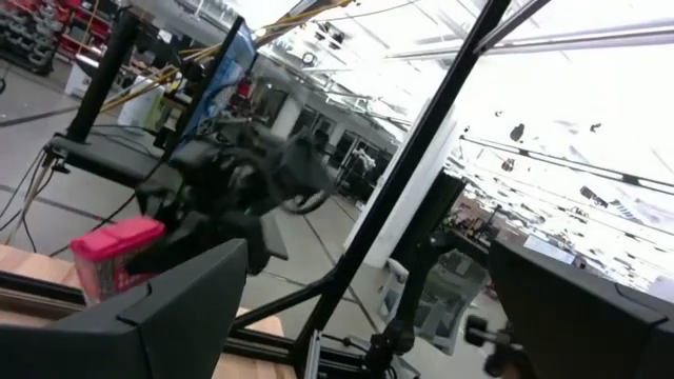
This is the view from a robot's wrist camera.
Q1. My fingers vs the tin at x=117, y=253: how far apart, left to right?
A1. Left: 20.2 centimeters

Q2. Distance of the tin at x=117, y=253 from the lens?
A2. Around 29.1 centimeters

